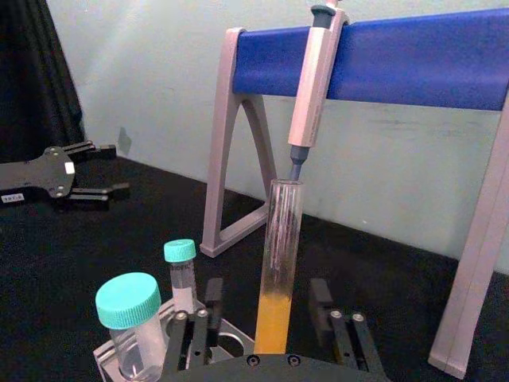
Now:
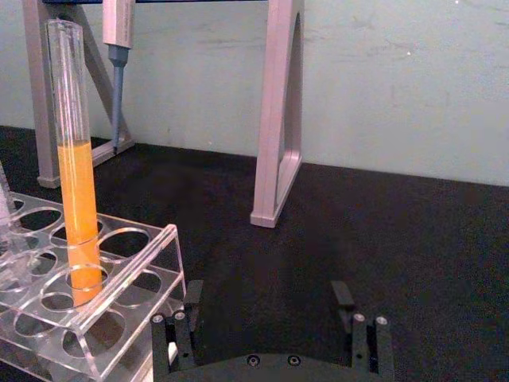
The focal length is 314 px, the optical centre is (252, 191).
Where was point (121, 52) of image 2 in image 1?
[302, 152]
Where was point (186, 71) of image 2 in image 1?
[350, 147]
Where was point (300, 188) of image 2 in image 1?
[488, 314]
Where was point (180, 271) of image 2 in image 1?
out of view
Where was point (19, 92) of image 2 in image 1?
[188, 146]
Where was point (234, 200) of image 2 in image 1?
[400, 316]
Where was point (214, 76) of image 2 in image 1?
[382, 155]
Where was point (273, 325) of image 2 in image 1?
out of view
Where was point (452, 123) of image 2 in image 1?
out of view
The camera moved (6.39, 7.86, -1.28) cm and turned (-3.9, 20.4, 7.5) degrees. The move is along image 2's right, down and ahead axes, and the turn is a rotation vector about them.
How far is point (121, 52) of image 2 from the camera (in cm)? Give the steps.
Match in image 1: (302, 152)
Lens distortion: small
With the camera's turn undone = (302, 152) rotated by (3.9, -20.4, -7.5) degrees = (182, 131)
Disparity in y = 131 - 52 = 79 px
Pixels from centre = 131 - 191 = -60 px
Depth = (focal length * move down - pixels from centre * move ahead) / disparity = (314 * 7.86 - (-60) * (-1.28)) / 79 = (2468.04 - 76.8) / 79 = 2391.24 / 79 = 30.3 cm
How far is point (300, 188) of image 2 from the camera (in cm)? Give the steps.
Match in image 1: (488, 314)
Lens distortion: small
With the camera's turn undone = (488, 314) rotated by (3.9, -20.4, -7.5) degrees = (352, 252)
Disparity in y = 252 - 188 = 64 px
Pixels from centre = 252 - 191 = 61 px
Depth = (focal length * move down - pixels from centre * move ahead) / disparity = (314 * 7.86 - 61 * (-1.28)) / 64 = (2468.04 - (-78.08)) / 64 = 2546.12 / 64 = 39.8 cm
